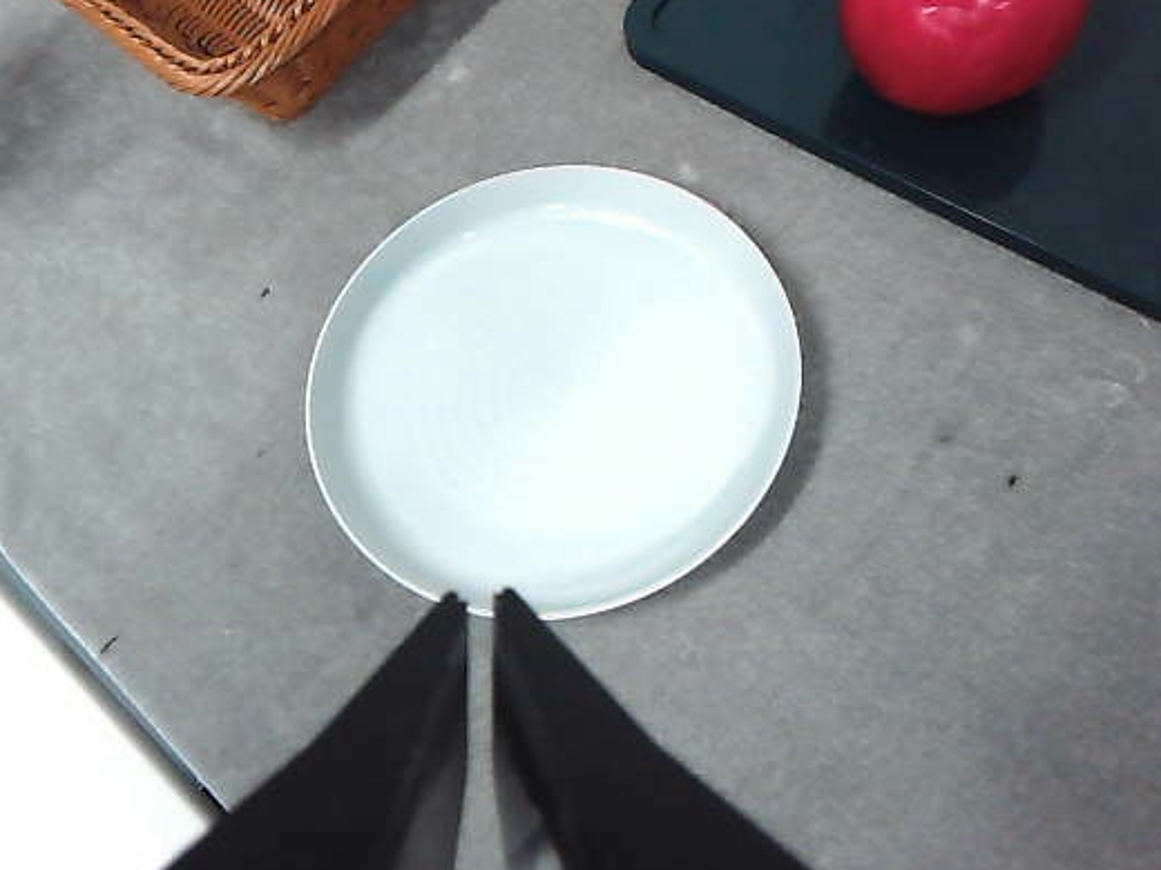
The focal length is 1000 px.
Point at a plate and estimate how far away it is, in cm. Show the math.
Position in the image: (552, 389)
Edge pixels: (316, 349), (794, 429)
Size in pixels = √((794 - 316)² + (429 - 349)²) = 485 px
Actual size ≈ 18.6 cm
Distance from the camera = focal length · actual size / size in pixels = 1000 · 18.6 / 485 = 38.4 cm
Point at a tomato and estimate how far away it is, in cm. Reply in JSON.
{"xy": [965, 3], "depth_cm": 34.5}
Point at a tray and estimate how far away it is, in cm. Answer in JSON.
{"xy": [1061, 163], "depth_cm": 37.5}
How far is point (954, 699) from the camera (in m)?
0.312
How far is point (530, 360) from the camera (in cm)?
39.5
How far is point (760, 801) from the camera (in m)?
0.314
